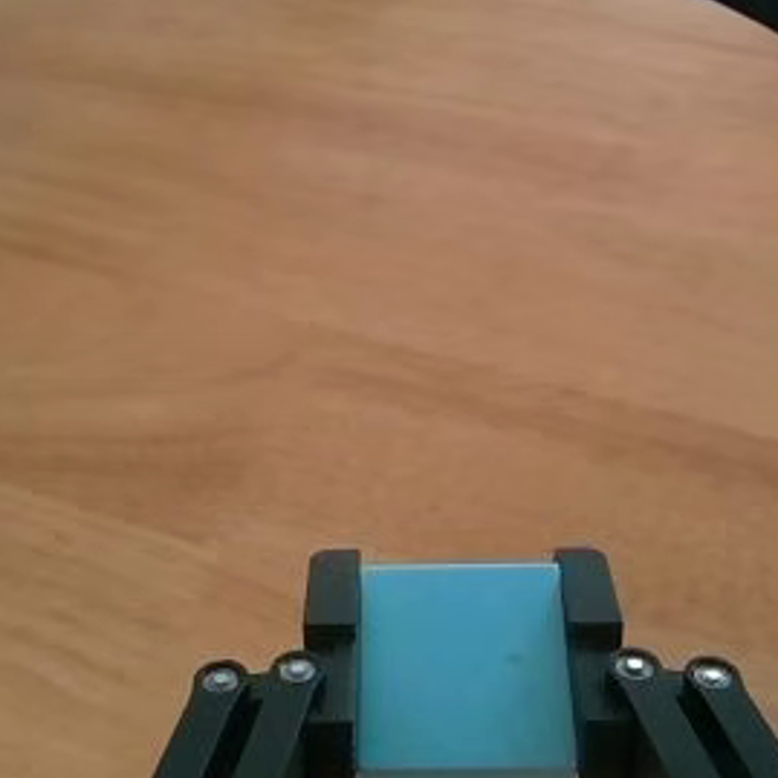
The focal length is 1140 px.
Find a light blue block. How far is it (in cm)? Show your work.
Pixel: (464, 678)
Edge pixels: (360, 669), (565, 669)
Span in the image = 565 - 360 = 205 px
True span ≈ 2.8 cm
Depth = focal length * true span / span in the image = 1140 * 2.8 / 205 = 15.6 cm
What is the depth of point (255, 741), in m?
0.13
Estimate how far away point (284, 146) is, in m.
0.39
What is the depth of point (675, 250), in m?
0.34
